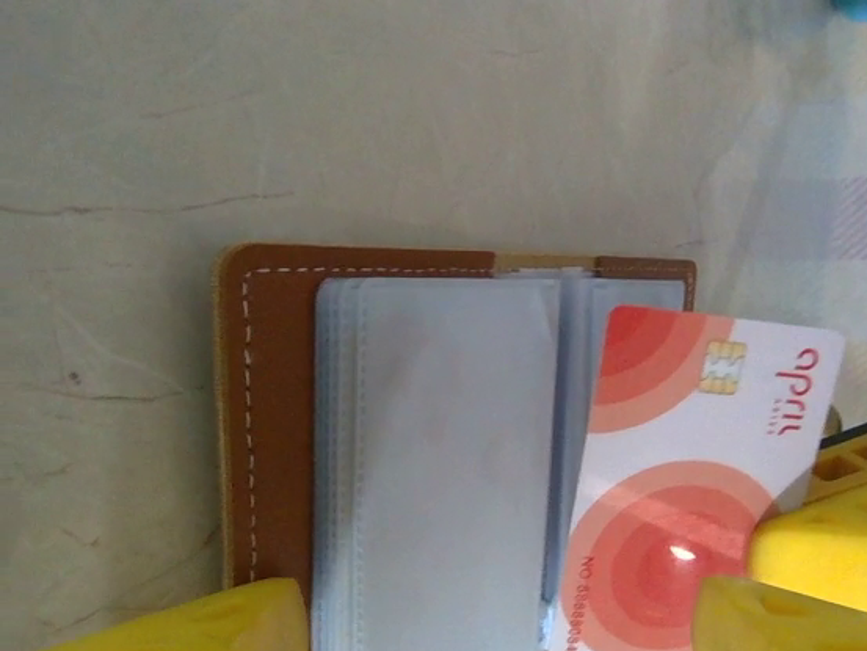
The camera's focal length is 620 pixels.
[request] Horizontal direction for moving the brown cover at x=267, y=283 to the card? (left/right)
[reply] right
[request] camera-relative depth of the card versus the brown cover at x=267, y=283: farther or closer?
[reply] farther
[request] In the image, does the brown cover at x=267, y=283 appear up or down from the card?
[reply] up
